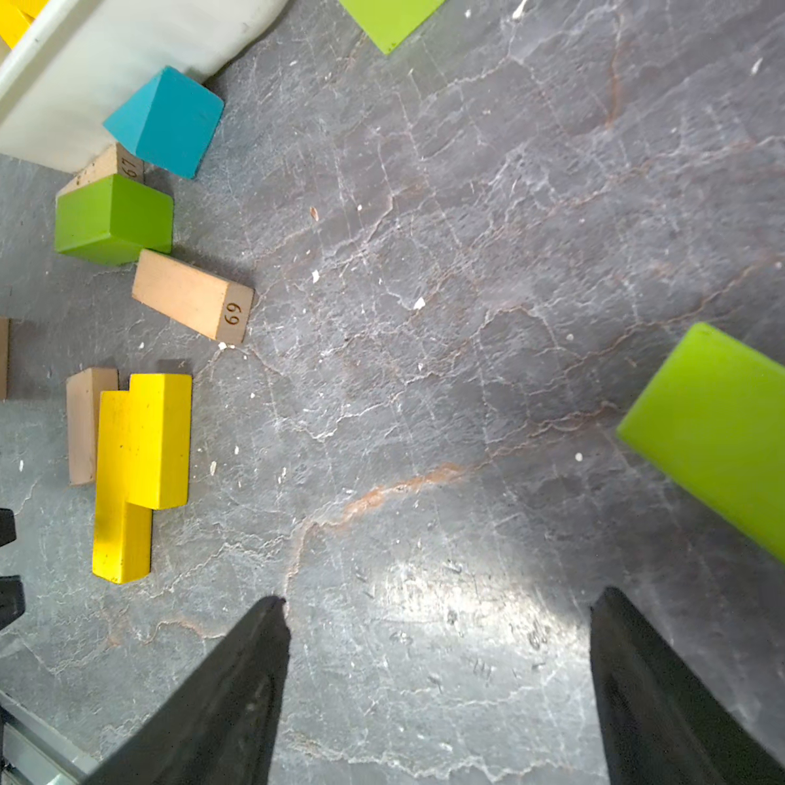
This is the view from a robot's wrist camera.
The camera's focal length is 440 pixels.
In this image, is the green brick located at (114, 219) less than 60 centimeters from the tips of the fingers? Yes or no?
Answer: yes
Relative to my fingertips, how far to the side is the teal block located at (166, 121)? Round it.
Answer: left: 13 centimeters
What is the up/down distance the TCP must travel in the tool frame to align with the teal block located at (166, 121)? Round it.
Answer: up: 10 centimeters
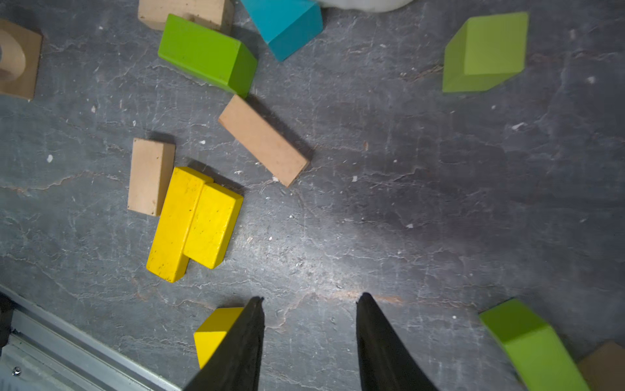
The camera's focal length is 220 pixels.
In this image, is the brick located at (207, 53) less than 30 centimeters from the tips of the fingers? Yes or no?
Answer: yes
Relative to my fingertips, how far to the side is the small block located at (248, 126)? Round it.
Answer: left: 5 centimeters
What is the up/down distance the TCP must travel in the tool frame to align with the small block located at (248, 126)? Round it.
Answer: up: 5 centimeters
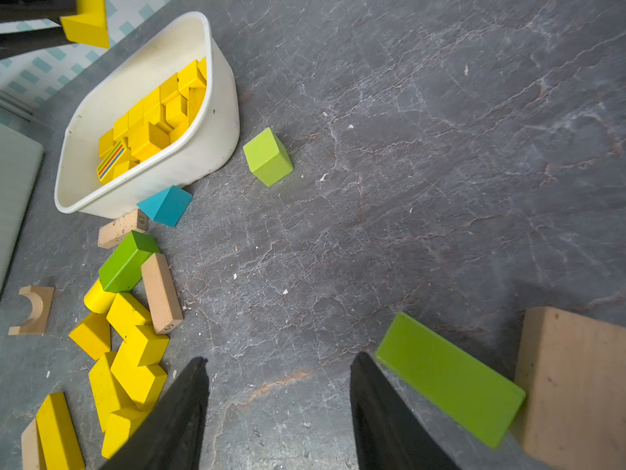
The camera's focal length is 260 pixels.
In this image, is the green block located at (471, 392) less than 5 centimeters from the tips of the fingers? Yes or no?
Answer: no
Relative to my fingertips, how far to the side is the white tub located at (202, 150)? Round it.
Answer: left: 7 centimeters
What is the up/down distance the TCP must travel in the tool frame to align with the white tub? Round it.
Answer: up: 4 centimeters
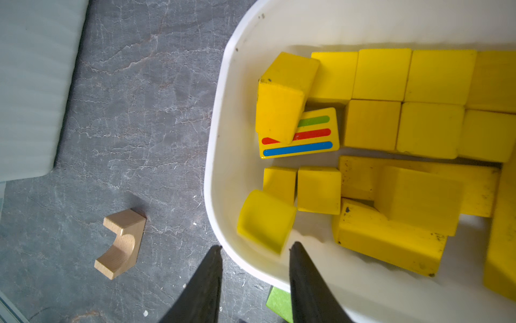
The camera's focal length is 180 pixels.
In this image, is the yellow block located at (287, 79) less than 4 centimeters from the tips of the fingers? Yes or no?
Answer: no
